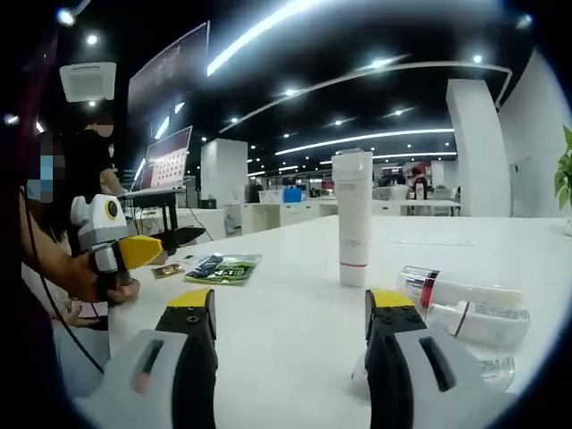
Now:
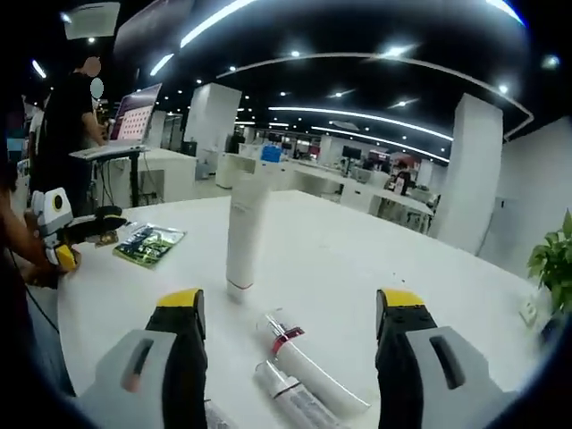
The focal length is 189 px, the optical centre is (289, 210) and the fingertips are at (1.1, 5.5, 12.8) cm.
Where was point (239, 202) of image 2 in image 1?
[345, 179]
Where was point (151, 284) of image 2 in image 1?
[250, 298]
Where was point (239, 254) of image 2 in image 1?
[355, 230]
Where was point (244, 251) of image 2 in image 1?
[361, 226]
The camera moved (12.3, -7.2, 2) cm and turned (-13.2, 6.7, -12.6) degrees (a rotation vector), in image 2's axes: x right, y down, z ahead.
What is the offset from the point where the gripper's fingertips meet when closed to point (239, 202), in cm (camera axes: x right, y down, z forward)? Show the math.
Match in image 1: (345, 179)
Lens distortion: small
Without the rotation = (345, 179) rotated by (13.2, -6.7, 12.6) degrees = (335, 145)
Disparity in x = 335 − 239 = 96 px
Pixels from centre = 335 − 289 = 46 px
Depth = (focal length × move right − pixels from centre × move ahead) / disparity = (189 × 12.3 − 46 × 2) / 96 = (2324.7 − 92) / 96 = 2232.7 / 96 = 23.3 cm
Right of the camera = (x − centre x) × depth / focal length = (239 − 289) × 23.3 / 189 = -6.2 cm
Down from the camera = (y − centre y) × depth / focal length = (202 − 210) × 23.3 / 189 = -1.0 cm
From the fingertips = (right, down, depth) − fingertips = (-6.2, -1.0, 23.3) − (1.1, 5.5, 12.8) = (-7.3, -6.5, 10.5) cm
Would the fingertips close on that exact spot? no
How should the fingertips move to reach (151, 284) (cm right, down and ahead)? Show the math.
Match in image 1: (250, 298)
Lens distortion: too large to triangulate
Estimated depth ≈ 22.6 cm
Right of the camera ≈ -22.2 cm
Down from the camera ≈ 12.0 cm
From the fingertips = (right, down, depth) − fingertips = (-22.2, 12.0, 22.6) − (1.1, 5.5, 12.8) = (-23.3, 6.5, 9.8) cm
Would the fingertips close on that exact spot? no
